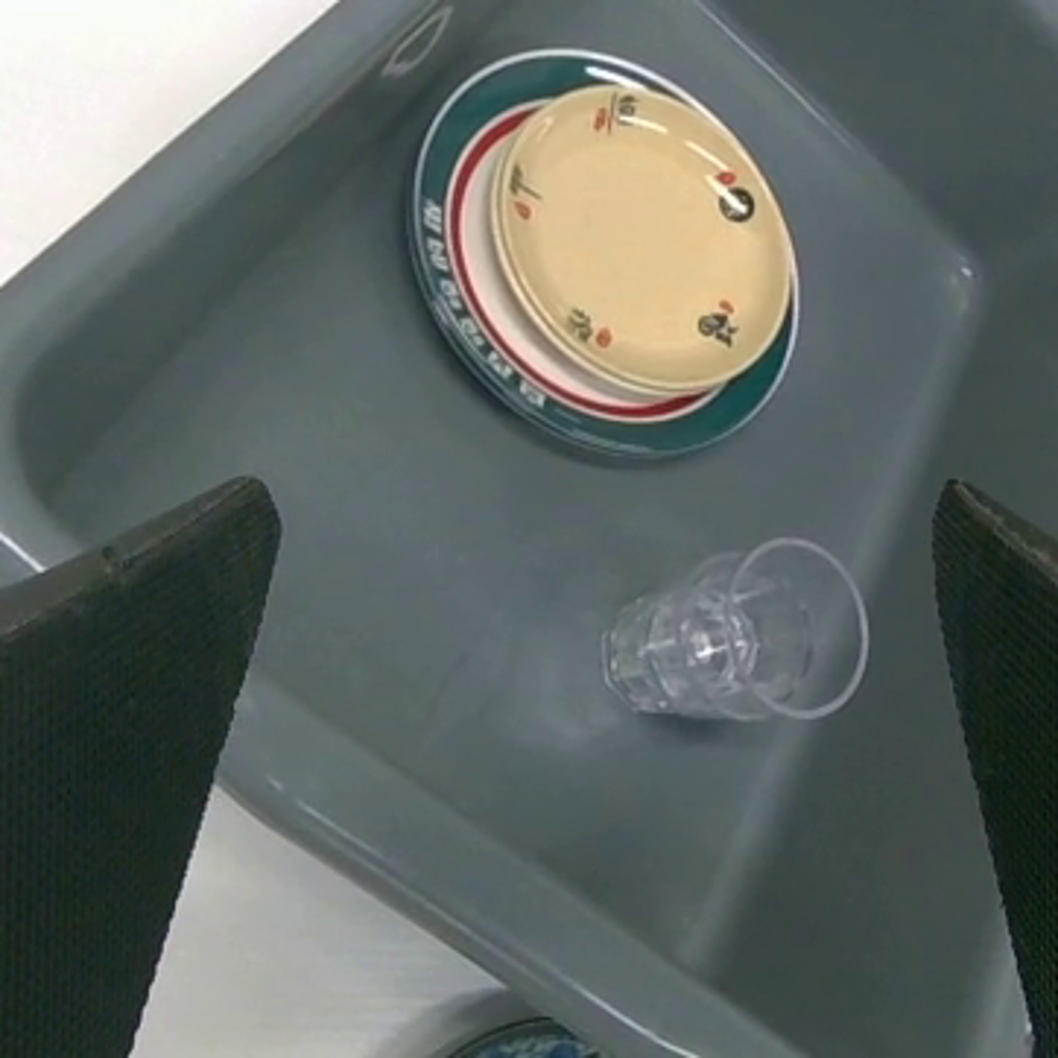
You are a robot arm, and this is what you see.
Question: check: width of the beige plate @ (638, 229) < 30 centimetres? True or false?
Answer: true

Question: What distance is the cup from the camera at in centimetres?
Answer: 43.8 centimetres

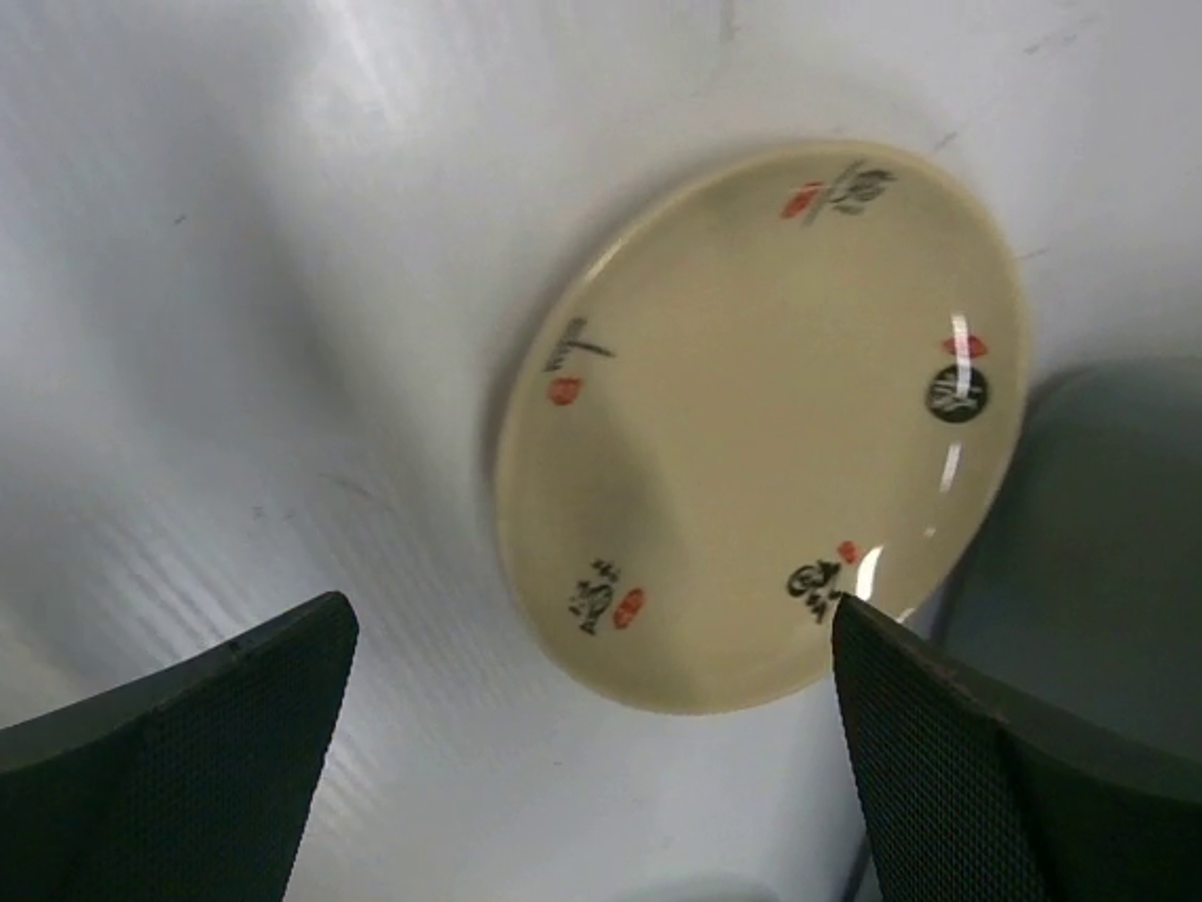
Question: What distance is the beige plate from the camera at in centimetres?
Answer: 21.5 centimetres

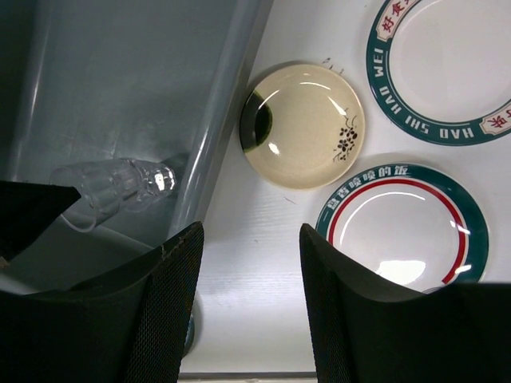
Question: What distance is the plate @ (302, 123) from the camera at in centimetres?
Answer: 39.1 centimetres

